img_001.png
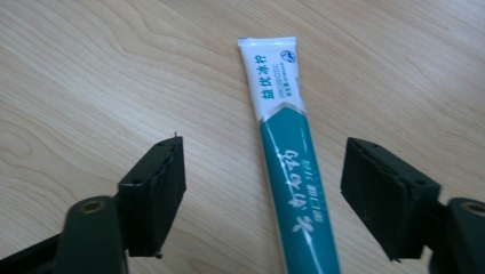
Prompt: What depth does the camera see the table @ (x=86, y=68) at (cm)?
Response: approx. 17.6 cm

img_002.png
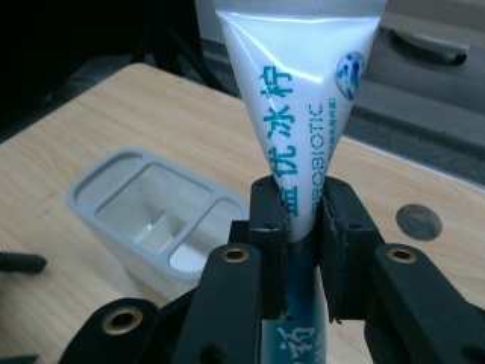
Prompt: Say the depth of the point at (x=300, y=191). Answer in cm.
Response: approx. 8.7 cm

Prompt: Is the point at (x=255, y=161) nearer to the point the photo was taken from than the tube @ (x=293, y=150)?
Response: no

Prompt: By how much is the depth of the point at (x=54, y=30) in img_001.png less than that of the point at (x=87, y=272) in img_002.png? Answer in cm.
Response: 17.3 cm

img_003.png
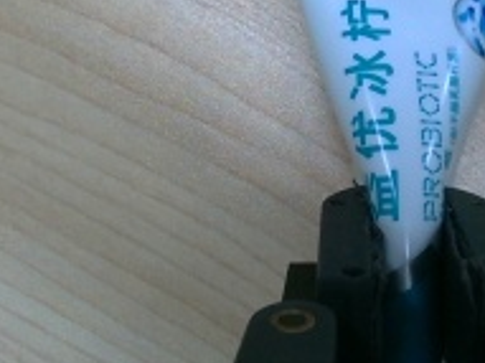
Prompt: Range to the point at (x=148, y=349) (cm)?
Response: approx. 12.6 cm

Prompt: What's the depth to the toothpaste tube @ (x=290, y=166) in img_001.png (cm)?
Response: approx. 14.7 cm

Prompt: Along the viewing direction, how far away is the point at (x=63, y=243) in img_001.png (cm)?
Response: approx. 5.2 cm

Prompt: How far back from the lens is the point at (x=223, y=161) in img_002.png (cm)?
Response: approx. 44.5 cm

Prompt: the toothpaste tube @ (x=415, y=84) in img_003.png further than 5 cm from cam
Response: yes

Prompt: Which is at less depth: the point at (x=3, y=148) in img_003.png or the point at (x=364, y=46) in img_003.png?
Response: the point at (x=364, y=46) in img_003.png

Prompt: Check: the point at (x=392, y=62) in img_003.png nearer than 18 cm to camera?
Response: yes

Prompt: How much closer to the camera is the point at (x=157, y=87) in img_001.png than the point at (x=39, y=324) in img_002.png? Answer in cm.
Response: 14.8 cm

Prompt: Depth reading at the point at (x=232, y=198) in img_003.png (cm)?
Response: approx. 12.4 cm

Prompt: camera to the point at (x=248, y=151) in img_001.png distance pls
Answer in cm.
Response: approx. 17.1 cm

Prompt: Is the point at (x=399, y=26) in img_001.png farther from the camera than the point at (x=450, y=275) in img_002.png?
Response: no

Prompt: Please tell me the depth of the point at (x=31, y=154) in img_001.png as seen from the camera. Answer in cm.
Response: approx. 15.3 cm

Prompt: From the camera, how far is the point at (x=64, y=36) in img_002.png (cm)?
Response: approx. 149.4 cm

